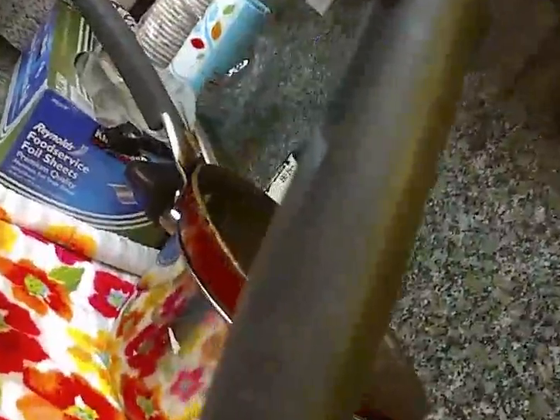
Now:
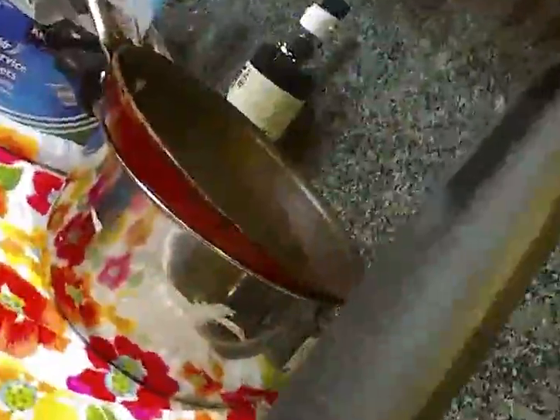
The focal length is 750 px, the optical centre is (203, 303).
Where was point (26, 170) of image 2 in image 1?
[87, 270]
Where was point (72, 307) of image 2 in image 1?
[143, 418]
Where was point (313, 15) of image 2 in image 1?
hidden
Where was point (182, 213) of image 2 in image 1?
hidden
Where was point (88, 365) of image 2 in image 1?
out of view
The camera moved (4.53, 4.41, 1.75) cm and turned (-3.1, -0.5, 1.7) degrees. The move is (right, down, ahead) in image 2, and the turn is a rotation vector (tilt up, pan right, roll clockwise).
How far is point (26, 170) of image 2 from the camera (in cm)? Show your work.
Match in image 1: (87, 270)
Lens distortion: small
Corrected for the turn = (87, 270) rotated by (3.1, 0.5, -1.7) degrees = (92, 233)
Disparity in x = 92 − 26 = 66 px
Pixels from centre = 92 − 203 = -111 px
Depth = (focal length × move right − pixels from centre × move ahead) ÷ disparity = (750 × 4.53 − (-111) × 1.75) ÷ 66 = (3397.5 − (-194.25)) ÷ 66 = 3591.75 ÷ 66 = 54.4 cm
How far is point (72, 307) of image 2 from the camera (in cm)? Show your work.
Match in image 1: (143, 418)
Lens distortion: small
Corrected for the turn = (143, 418) rotated by (3.1, 0.5, -1.7) degrees = (153, 378)
Disparity in x = 153 − 72 = 81 px
Pixels from centre = 153 − 203 = -50 px
Depth = (focal length × move right − pixels from centre × move ahead) ÷ disparity = (750 × 4.53 − (-50) × 1.75) ÷ 81 = (3397.5 − (-87.5)) ÷ 81 = 3485 ÷ 81 = 43.0 cm
